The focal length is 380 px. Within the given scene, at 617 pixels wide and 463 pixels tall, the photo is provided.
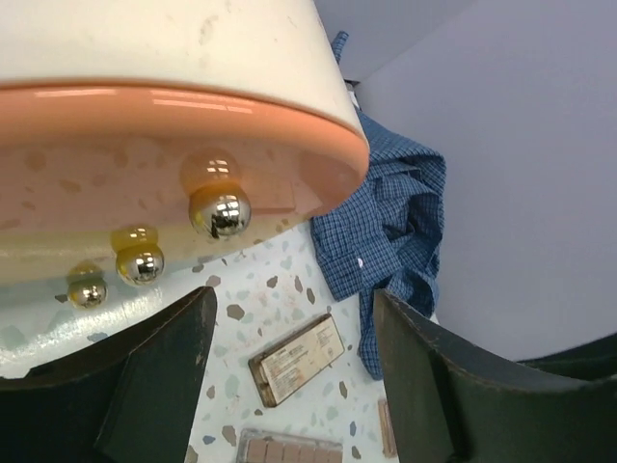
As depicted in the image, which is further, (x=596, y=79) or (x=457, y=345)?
(x=596, y=79)

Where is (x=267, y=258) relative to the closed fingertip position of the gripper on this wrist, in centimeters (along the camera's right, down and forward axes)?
(-4.6, 0.3, 28.3)

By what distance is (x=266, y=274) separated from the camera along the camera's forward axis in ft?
1.388

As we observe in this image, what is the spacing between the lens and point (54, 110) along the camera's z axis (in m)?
0.078

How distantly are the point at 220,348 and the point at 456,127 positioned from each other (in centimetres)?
54.9

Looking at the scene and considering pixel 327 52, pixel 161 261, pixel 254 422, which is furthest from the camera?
pixel 254 422

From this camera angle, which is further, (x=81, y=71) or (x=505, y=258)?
(x=505, y=258)

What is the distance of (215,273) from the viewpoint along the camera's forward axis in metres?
0.375

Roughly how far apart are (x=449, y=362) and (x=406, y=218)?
53.1cm

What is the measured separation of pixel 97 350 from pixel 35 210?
57 mm

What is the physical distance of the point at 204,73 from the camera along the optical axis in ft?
0.317

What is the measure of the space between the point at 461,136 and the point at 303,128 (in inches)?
24.24

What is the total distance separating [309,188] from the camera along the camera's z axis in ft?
0.593

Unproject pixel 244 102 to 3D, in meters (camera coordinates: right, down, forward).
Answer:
(-0.019, -0.037, 0.104)

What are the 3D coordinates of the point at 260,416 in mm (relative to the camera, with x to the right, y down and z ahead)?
(-52, 176, 364)

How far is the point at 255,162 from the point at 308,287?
1.145 ft

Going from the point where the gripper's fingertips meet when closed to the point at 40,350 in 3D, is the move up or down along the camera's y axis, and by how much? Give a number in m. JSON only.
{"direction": "down", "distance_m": 0.056}

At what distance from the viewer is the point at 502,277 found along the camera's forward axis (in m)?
0.654

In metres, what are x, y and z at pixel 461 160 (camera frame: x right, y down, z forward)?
(0.262, -0.132, 0.668)

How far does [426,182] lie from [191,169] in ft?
1.731

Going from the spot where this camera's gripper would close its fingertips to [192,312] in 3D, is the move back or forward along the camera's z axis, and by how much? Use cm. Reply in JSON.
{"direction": "back", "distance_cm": 3.0}

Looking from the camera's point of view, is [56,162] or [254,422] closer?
[56,162]

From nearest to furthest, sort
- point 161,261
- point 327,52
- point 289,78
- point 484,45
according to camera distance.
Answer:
point 289,78 < point 327,52 < point 161,261 < point 484,45

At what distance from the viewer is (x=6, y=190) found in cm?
9.8

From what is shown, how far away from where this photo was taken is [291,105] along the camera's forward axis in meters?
0.119

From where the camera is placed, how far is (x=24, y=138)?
80 mm

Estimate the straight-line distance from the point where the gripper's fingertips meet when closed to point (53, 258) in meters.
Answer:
0.110
